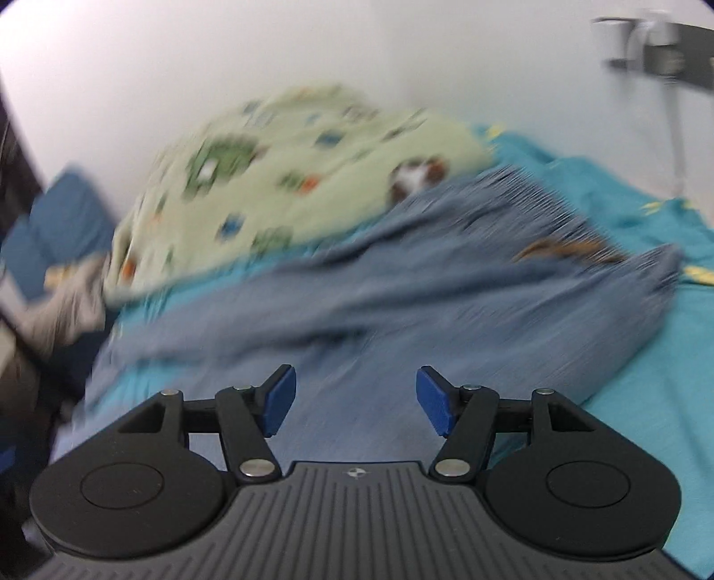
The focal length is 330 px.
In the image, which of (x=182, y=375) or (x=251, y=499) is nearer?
(x=251, y=499)

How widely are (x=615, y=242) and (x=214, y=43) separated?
48.63 inches

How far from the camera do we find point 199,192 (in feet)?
1.998

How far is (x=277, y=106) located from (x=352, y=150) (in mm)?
455

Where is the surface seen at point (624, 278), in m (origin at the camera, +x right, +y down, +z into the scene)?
(0.189, -0.010, 0.182)

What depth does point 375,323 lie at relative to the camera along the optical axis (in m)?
0.304

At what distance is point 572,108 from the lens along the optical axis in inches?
16.65

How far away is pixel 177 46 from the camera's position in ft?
2.576

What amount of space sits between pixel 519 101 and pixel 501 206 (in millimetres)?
407

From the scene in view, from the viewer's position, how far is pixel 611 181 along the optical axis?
0.349 m

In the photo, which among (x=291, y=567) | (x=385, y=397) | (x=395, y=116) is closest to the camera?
(x=291, y=567)

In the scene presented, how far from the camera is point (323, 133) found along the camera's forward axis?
2.160 ft

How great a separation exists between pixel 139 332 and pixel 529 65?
2.693 feet

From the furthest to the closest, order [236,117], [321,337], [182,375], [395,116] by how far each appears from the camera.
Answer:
[236,117] → [395,116] → [182,375] → [321,337]

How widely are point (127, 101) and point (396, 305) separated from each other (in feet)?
4.048

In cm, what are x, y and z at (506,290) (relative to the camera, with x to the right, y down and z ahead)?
(12.6, -0.2, 26.5)

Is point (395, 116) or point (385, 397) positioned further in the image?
point (395, 116)

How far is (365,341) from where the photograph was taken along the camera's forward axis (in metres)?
0.293

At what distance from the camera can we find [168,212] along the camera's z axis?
615 millimetres

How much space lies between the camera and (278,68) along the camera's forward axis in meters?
0.932

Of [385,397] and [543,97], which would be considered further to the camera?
[543,97]

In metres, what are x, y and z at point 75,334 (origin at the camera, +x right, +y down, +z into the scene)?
(-0.880, 0.132, 0.747)
